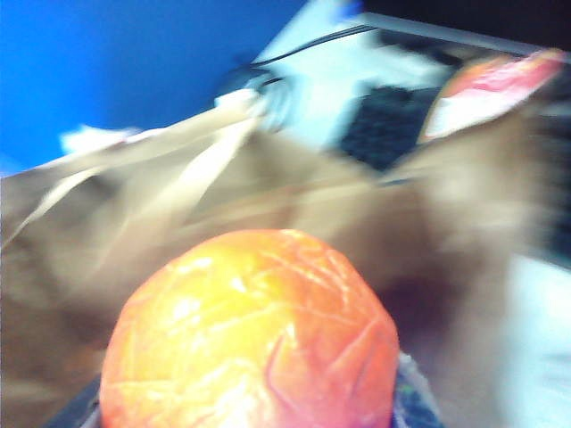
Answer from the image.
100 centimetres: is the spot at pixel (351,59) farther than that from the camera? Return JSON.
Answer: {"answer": false}
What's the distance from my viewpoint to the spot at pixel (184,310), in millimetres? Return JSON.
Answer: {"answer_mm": 77}
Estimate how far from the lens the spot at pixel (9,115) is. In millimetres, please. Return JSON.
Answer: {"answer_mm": 485}
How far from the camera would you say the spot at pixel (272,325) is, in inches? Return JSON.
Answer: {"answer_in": 2.9}
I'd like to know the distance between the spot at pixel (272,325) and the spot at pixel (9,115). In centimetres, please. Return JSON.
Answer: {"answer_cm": 54.5}
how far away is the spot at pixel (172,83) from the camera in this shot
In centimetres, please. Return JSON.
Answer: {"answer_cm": 60.3}
